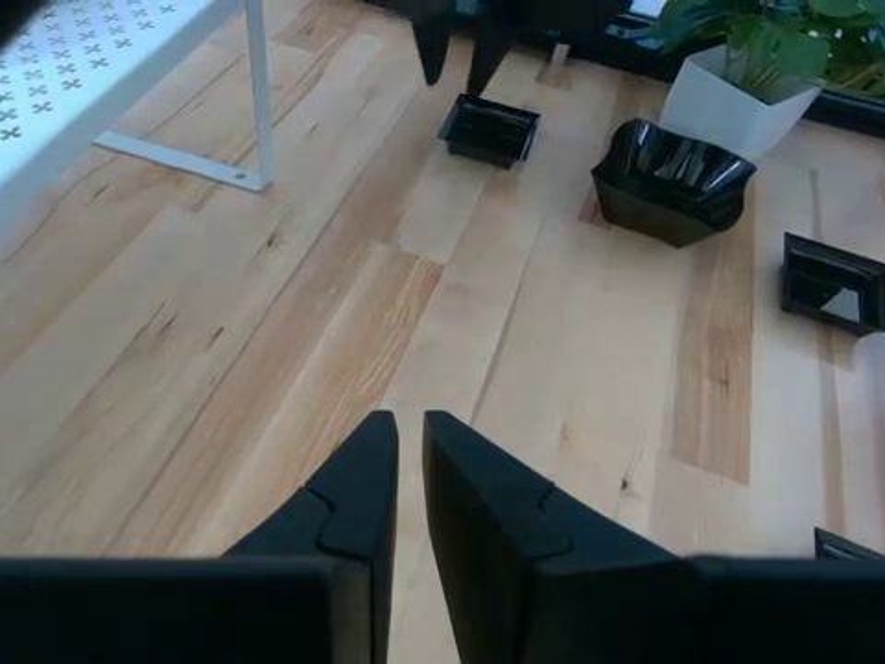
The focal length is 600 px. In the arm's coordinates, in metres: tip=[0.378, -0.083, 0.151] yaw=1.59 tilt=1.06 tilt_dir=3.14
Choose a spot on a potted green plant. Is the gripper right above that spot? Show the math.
Potted green plant: pixel (802, 47)
Spot straight below the gripper: (365, 656)
Error right in the image ~ 0.250 m
Error up in the image ~ 0.298 m
Image right, in the arm's axes = (cos(yaw), sin(yaw)) = (cos(1.59), sin(1.59)) = (-0.019, 1.000)
Image up, in the arm's axes = (-sin(yaw), cos(yaw)) = (-1.000, -0.019)
Move = error right * image right + error up * image up = 0.250 * (-0.019, 1.000) + 0.298 * (-1.000, -0.019) = (-0.303, 0.244) m
Target = tip + move = (0.378, -0.083) + (-0.303, 0.244) = (0.075, 0.161) m
Length of the move = sqrt((-0.303)**2 + 0.244**2) = 0.389 m
Lined up (within 0.02 m)? 0.389 >= 0.02, so no
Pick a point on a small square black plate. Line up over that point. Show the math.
Small square black plate: pixel (839, 284)
Spot straight below the gripper: (365, 656)
Error right in the image ~ 0.289 m
Error up in the image ~ 0.204 m
Image right, in the arm's axes = (cos(yaw), sin(yaw)) = (cos(1.59), sin(1.59)) = (-0.019, 1.000)
Image up, in the arm's axes = (-sin(yaw), cos(yaw)) = (-1.000, -0.019)
Move = error right * image right + error up * image up = 0.289 * (-0.019, 1.000) + 0.204 * (-1.000, -0.019) = (-0.209, 0.285) m
Target = tip + move = (0.378, -0.083) + (-0.209, 0.285) = (0.169, 0.202) m
Length of the move = sqrt((-0.209)**2 + 0.285**2) = 0.353 m
Lined up to begin with (within 0.02 m)? 0.353 >= 0.02, so no
